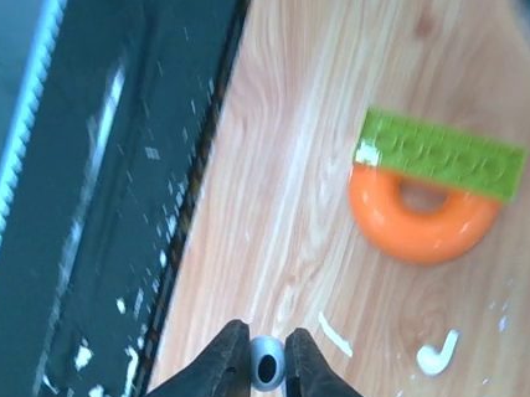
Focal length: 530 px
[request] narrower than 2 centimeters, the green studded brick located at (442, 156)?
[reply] No.
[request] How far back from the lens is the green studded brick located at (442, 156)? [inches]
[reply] Approx. 12.4 inches.
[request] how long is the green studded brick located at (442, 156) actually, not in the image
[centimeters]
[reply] Approx. 9.5 centimeters.
